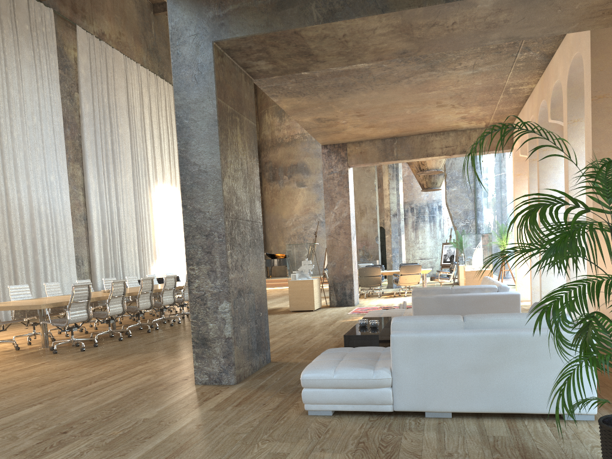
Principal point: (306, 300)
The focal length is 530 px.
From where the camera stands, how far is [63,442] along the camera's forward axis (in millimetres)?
3703

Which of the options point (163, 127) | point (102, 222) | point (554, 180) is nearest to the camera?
point (554, 180)

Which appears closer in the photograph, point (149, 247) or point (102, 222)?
point (102, 222)

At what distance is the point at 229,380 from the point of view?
5.18 m

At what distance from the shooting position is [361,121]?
10.4 meters

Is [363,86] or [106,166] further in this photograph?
[106,166]

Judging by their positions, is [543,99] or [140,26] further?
[140,26]

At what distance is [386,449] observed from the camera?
3.22 meters

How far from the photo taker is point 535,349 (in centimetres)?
357

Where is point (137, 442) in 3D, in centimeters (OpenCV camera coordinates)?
(-116, 98, 361)

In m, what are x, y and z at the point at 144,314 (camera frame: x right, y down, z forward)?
(-4.16, 0.36, 13.55)

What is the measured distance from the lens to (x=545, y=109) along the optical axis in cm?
852

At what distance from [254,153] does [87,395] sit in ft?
10.2

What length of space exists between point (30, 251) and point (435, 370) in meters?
13.2

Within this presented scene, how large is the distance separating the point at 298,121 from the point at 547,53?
4.53 meters

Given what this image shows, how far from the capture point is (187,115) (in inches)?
198

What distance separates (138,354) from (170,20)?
4255 mm

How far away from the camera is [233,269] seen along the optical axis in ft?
17.1

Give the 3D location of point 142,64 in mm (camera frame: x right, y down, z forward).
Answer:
(-6180, -8910, 19857)

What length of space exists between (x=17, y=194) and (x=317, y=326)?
9.27 meters

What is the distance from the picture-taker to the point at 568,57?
664 cm

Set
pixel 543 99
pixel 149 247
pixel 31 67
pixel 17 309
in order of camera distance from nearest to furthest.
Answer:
pixel 17 309
pixel 543 99
pixel 31 67
pixel 149 247

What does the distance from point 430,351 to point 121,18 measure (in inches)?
770
